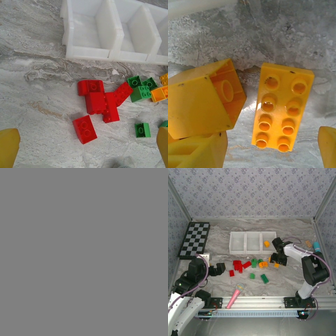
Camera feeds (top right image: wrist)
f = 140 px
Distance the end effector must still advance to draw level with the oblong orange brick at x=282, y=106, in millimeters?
7 millimeters.
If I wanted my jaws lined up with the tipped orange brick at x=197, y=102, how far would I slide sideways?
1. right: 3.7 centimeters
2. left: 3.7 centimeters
2
